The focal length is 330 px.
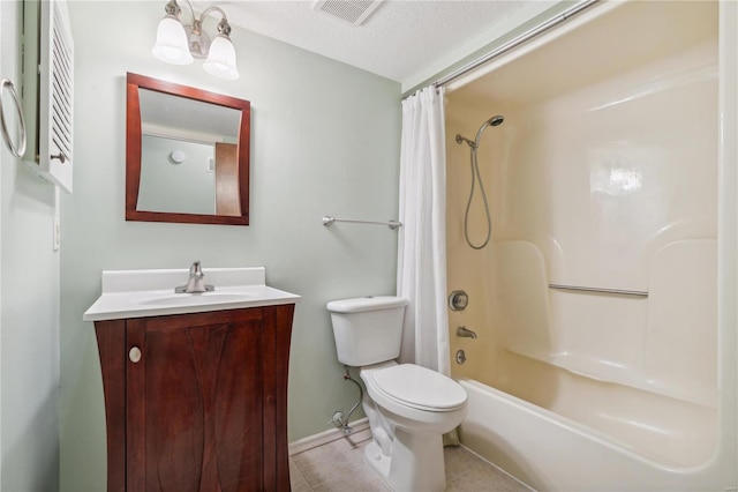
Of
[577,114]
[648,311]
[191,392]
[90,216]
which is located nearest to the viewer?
[191,392]

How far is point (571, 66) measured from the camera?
1.79 metres

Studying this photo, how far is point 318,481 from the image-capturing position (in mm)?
1517

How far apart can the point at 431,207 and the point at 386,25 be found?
3.14 feet

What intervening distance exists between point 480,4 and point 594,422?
7.20 feet

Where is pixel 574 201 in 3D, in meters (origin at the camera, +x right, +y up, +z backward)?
(1.32, 0.28, -2.09)

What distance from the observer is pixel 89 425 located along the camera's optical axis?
132 cm

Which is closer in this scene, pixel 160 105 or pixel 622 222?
pixel 160 105

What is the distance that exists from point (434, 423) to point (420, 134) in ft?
4.98

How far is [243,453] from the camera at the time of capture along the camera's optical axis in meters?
1.15

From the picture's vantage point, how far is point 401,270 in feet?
6.68

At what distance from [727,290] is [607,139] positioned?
132 cm

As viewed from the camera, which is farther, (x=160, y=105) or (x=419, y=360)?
(x=419, y=360)

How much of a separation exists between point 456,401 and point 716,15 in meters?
2.02

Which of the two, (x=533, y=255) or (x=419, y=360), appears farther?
(x=533, y=255)

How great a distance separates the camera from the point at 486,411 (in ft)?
5.42

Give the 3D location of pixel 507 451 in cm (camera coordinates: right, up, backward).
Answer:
(66, -97, -155)

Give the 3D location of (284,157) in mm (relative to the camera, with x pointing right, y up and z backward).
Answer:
(-454, 473, -1750)

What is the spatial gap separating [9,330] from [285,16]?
5.21 feet

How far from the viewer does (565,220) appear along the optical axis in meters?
2.13

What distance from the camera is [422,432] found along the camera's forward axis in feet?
4.37

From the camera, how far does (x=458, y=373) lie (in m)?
2.07

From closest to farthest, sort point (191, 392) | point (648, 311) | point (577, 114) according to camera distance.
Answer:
point (191, 392) < point (648, 311) < point (577, 114)
